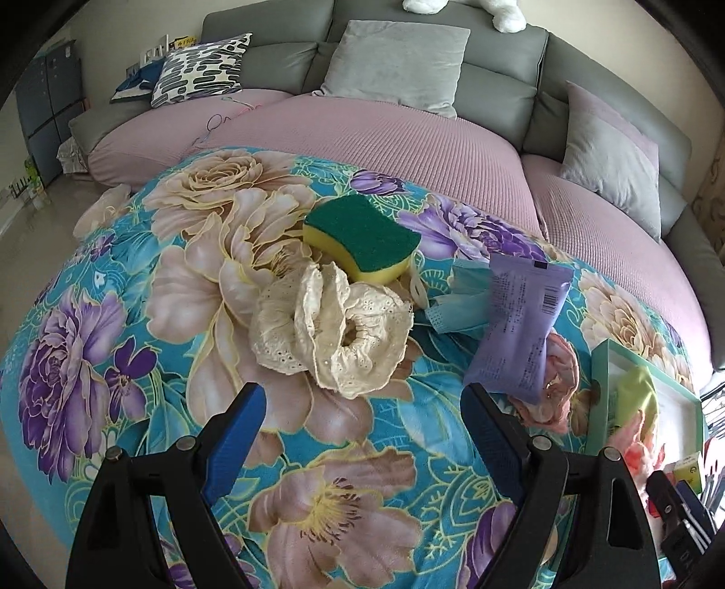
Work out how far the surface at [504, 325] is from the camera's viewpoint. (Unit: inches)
Roughly 6.4 in.
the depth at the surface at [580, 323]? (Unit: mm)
Roughly 242 mm.
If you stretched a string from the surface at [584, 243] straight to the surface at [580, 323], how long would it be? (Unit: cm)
Roughly 23.2 cm.
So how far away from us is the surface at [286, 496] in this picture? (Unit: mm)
Roughly 145 mm.
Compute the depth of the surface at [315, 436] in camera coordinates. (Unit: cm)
Roughly 17.0 cm.
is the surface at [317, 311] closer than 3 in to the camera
No.
